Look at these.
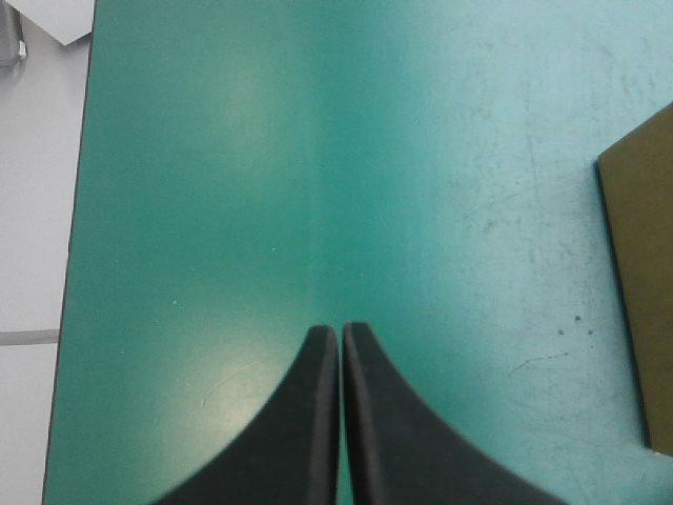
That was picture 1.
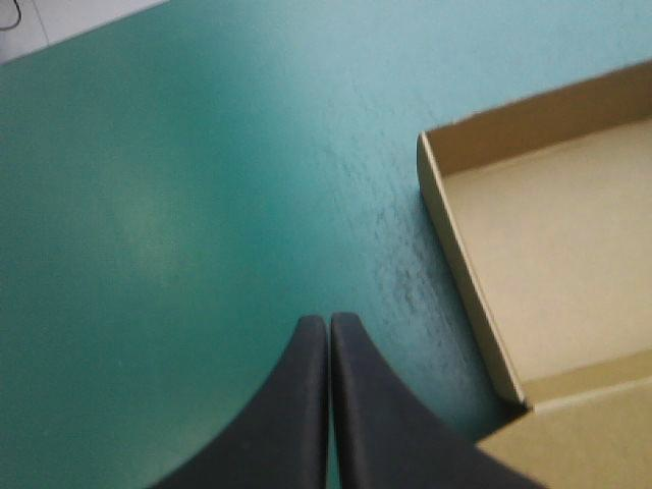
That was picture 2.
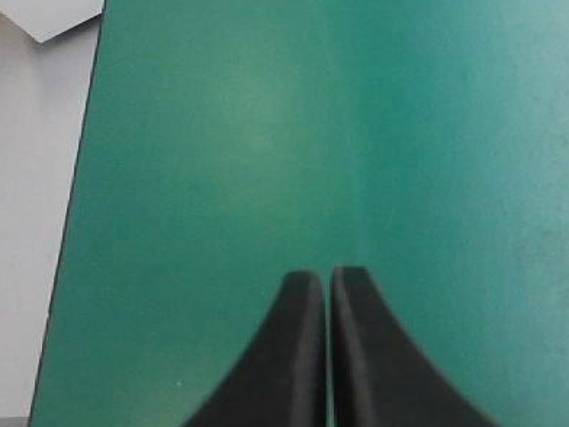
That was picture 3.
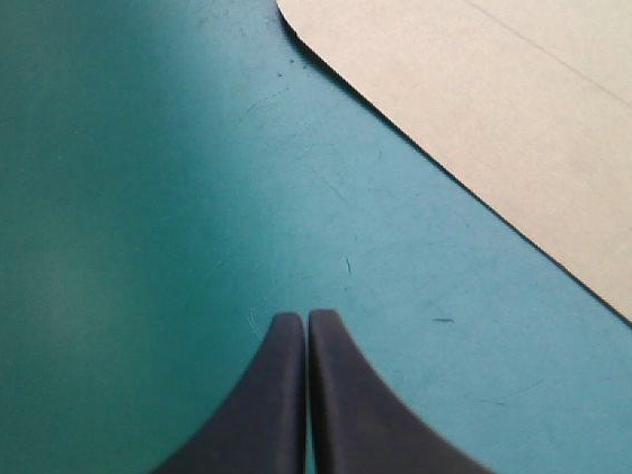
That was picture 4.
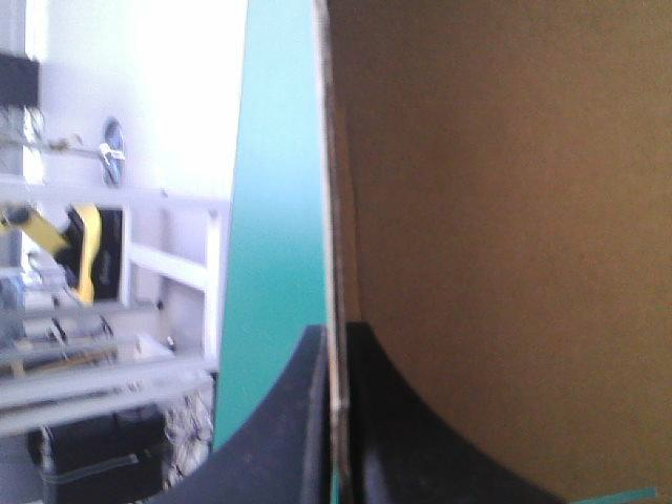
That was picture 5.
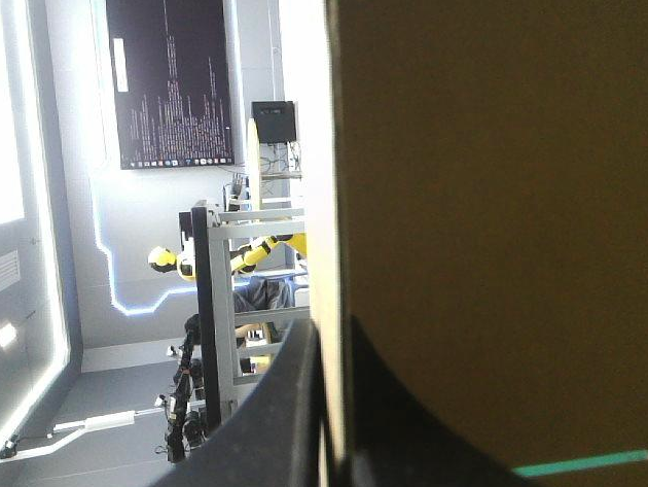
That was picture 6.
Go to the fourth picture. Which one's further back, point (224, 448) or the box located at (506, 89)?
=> the box located at (506, 89)
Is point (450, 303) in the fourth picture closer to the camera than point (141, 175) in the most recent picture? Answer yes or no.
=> yes
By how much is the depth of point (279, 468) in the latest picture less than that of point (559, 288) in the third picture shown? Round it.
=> 31 cm
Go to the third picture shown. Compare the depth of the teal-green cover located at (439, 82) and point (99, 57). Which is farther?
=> point (99, 57)
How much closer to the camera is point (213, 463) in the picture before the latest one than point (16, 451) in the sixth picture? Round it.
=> 211 cm
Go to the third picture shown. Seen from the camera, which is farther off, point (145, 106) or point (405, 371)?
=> point (145, 106)
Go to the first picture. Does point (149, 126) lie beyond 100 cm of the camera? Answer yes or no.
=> no
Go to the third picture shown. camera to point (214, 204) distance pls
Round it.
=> 45 cm
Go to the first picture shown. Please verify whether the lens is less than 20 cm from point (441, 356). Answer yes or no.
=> no
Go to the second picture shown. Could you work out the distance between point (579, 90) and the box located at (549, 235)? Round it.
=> 12 cm
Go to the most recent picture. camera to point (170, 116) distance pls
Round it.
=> 576 cm
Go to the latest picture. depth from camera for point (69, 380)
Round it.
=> 524 cm
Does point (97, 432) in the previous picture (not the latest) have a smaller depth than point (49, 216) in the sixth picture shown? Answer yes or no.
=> yes
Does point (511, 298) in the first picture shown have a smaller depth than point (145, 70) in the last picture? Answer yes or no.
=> yes
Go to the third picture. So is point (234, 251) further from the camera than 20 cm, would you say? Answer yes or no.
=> yes
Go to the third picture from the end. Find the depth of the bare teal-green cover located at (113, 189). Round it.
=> 31 cm
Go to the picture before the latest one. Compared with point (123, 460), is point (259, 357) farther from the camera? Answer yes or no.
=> no
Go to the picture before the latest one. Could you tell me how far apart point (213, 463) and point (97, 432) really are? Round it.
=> 250 cm
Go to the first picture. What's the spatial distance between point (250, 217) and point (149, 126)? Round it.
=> 11 cm
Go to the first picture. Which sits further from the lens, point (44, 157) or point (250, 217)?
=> point (44, 157)
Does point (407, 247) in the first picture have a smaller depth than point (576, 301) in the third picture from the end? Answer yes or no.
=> no
